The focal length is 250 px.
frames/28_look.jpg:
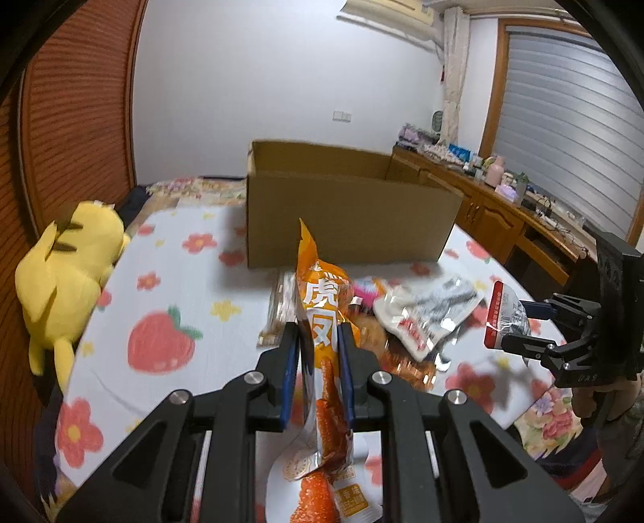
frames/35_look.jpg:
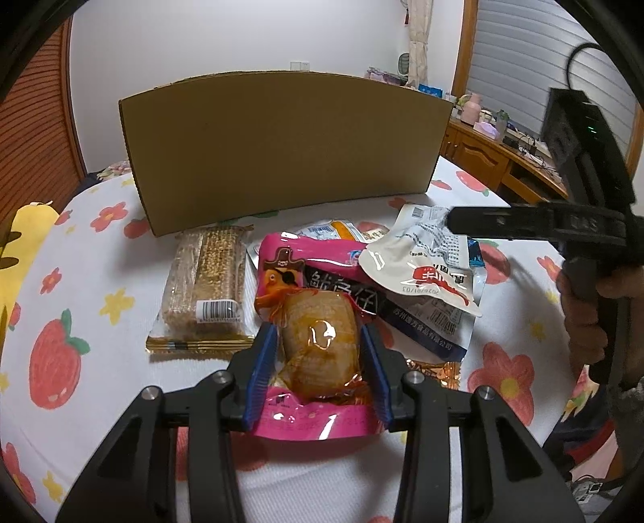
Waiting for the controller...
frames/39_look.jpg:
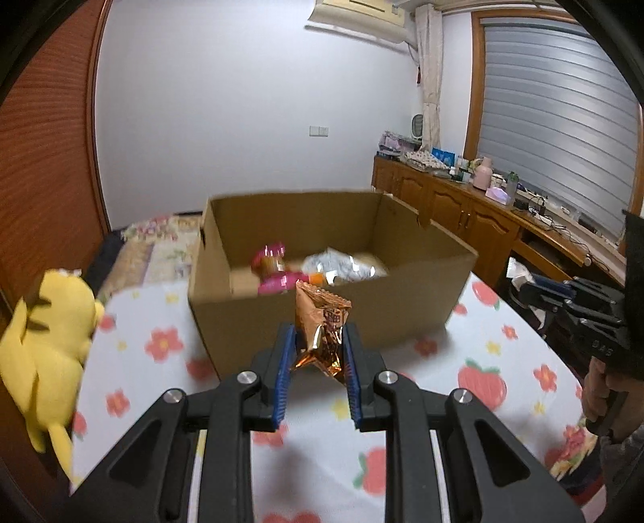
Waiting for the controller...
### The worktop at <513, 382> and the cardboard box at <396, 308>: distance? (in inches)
8.4 inches

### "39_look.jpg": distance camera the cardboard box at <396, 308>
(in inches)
9.4 inches

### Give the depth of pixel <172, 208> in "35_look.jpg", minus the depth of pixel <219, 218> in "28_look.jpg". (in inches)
-8.9 inches

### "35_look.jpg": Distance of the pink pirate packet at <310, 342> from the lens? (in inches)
3.8 inches

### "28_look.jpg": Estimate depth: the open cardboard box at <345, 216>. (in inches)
11.2 inches

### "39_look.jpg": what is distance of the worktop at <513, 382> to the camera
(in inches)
8.9 inches

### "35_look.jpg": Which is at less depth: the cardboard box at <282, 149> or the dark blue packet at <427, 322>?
The dark blue packet

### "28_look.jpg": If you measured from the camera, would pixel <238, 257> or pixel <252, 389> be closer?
Pixel <252, 389>

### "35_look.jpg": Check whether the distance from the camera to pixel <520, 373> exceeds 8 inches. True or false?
False

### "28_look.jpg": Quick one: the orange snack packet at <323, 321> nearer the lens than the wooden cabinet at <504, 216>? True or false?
True

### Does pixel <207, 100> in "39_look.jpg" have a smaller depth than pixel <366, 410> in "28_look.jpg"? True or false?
False

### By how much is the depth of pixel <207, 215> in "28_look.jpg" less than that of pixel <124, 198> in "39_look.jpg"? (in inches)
44.1 inches

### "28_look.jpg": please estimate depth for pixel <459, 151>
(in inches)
67.0 inches

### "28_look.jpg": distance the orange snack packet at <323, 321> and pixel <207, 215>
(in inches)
14.7 inches

